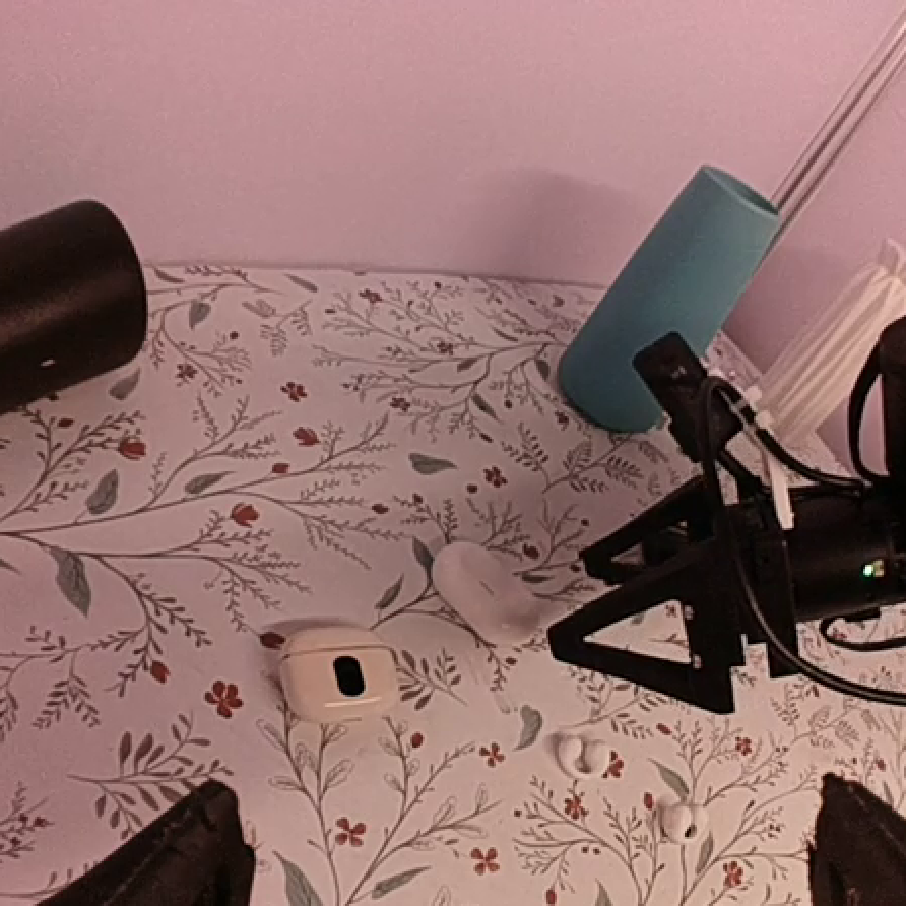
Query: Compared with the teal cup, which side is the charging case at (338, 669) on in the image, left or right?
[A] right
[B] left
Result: B
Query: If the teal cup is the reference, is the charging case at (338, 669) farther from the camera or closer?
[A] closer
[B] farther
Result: A
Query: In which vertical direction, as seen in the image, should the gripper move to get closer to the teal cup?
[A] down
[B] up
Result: B
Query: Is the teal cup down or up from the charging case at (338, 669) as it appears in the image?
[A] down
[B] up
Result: B
